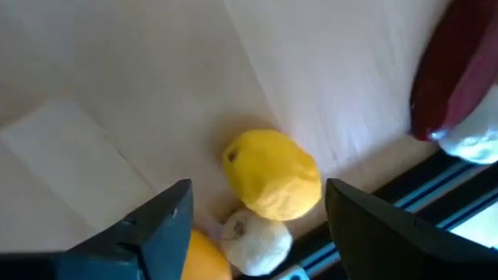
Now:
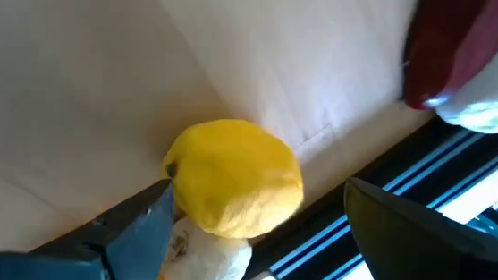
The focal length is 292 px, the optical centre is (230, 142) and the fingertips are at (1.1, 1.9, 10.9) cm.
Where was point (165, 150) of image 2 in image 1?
[227, 145]
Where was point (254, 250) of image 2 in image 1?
[294, 241]
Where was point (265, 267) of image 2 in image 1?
[298, 260]
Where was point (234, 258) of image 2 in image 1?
[281, 237]
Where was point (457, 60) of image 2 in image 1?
[451, 104]
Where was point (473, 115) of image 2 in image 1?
[467, 148]
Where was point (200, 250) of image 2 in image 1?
[255, 231]
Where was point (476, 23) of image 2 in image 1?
[462, 79]
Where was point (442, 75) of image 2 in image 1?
[440, 114]
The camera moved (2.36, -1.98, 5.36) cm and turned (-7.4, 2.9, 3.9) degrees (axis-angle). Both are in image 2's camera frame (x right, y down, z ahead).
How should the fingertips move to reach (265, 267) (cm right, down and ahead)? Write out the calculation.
Same point in image 1: (298, 260)
Lens distortion: small
Corrected for the turn = (298, 260) rotated by (7.4, -2.9, -3.9) degrees = (286, 213)
Parallax in y = 213 - 267 = -54 px
Pixels from centre = 213 - 142 = 71 px
Depth = (focal length * move down - pixels from centre * move ahead) / parallax = (292 * (-1.98) - 71 * 5.36) / (-54) = (-578.16 - 380.56) / (-54) = -958.72 / (-54) = 17.8 cm
Right of the camera = (x - centre x) * depth / focal length = (265 - 230) * 17.8 / 292 = 2.1 cm
Down from the camera = (y - centre y) * depth / focal length = (267 - 142) * 17.8 / 292 = 7.6 cm
Offset = (right, down, depth) - fingertips = (2.1, 7.6, 17.8) - (1.1, 1.9, 10.9) = (1.0, 5.7, 6.9) cm
Between the fingers? no
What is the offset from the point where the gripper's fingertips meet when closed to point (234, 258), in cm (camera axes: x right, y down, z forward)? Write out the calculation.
Same point in image 1: (281, 237)
Lens distortion: small
Corrected for the turn = (281, 237) rotated by (7.4, -2.9, -3.9) degrees = (269, 193)
Parallax in y = 193 - 258 = -65 px
Pixels from centre = 193 - 142 = 51 px
Depth = (focal length * move down - pixels from centre * move ahead) / parallax = (292 * (-1.98) - 51 * 5.36) / (-65) = (-578.16 - 273.36) / (-65) = -851.52 / (-65) = 13.1 cm
Right of the camera = (x - centre x) * depth / focal length = (234 - 230) * 13.1 / 292 = 0.2 cm
Down from the camera = (y - centre y) * depth / focal length = (258 - 142) * 13.1 / 292 = 5.2 cm
Offset = (right, down, depth) - fingertips = (0.2, 5.2, 13.1) - (1.1, 1.9, 10.9) = (-0.9, 3.3, 2.2) cm
Between the fingers? no
